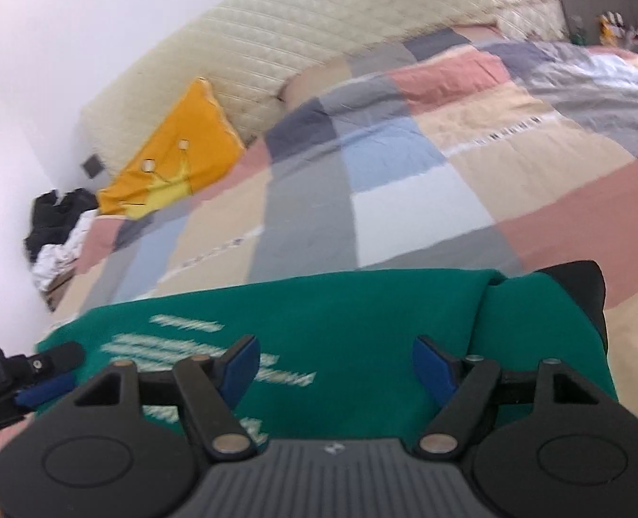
how far away is point (178,152) from the camera in this shot
a) 1019 mm
b) 714 mm
c) 501 mm

a

i need the depth for point (256,19)
a) 916 mm
b) 468 mm

a

Report the depth value at point (198,93).
a) 991 mm
b) 1981 mm
c) 496 mm

a

What is the true 3D distance from point (138,52) to point (256,187)?
a) 868 mm
b) 474 mm

a

Range to point (256,187)?
a) 1087 mm
b) 748 mm

b

How far back is point (138,52) relative to point (421,85), as seen by the camera?
a) 349 mm
b) 613 mm
c) 198 mm

a

